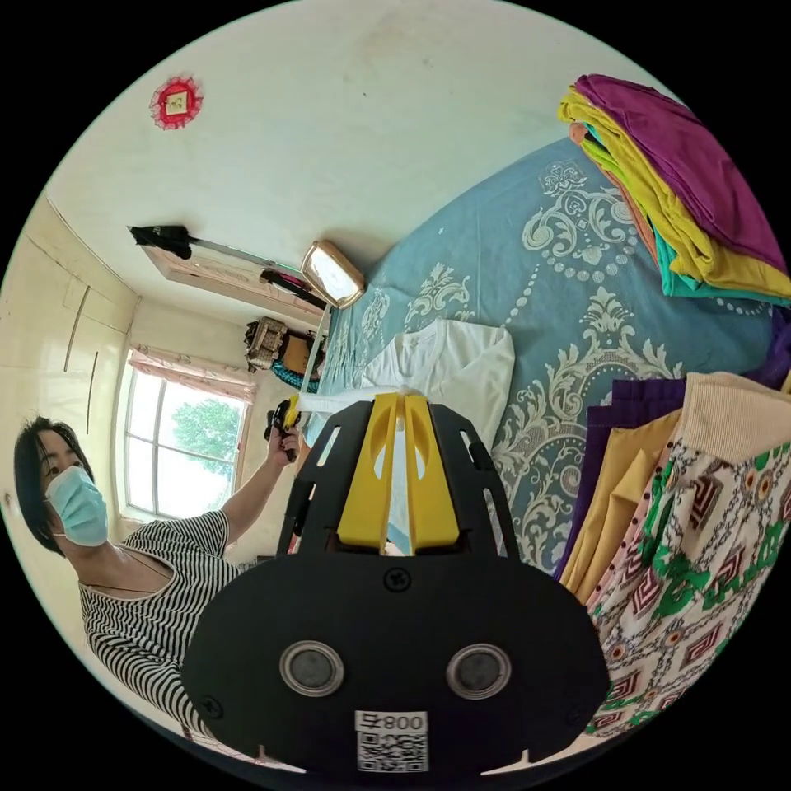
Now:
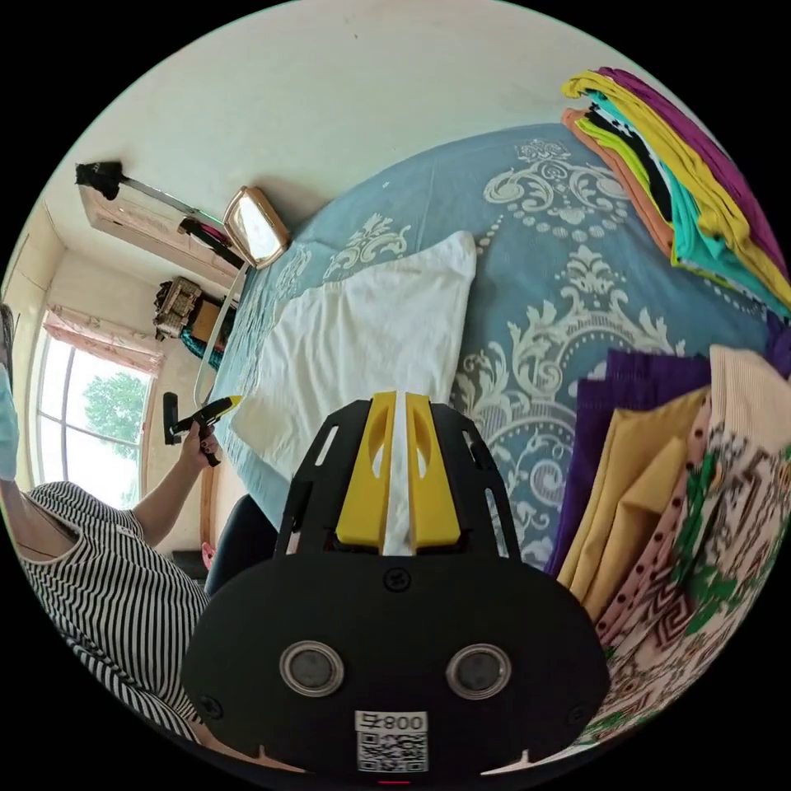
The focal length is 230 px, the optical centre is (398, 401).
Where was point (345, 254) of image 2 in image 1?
[420, 301]
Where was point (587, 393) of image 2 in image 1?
[594, 416]
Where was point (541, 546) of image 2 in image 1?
[566, 527]
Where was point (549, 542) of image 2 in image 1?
[570, 524]
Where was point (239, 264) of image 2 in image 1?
[322, 306]
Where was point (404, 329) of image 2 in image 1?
[474, 370]
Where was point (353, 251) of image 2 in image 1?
[426, 299]
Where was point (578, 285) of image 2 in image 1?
[596, 326]
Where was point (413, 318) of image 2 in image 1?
[479, 361]
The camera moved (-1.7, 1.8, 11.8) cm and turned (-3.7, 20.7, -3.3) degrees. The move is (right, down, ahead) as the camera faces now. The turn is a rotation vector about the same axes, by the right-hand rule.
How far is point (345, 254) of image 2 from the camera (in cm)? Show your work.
In image 1: (420, 301)
Lens distortion: too large to triangulate
Depth by eye ≈ 47.2 cm
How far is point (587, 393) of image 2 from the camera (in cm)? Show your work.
In image 1: (594, 416)
Lens distortion: too large to triangulate
Depth by eye ≈ 14.2 cm
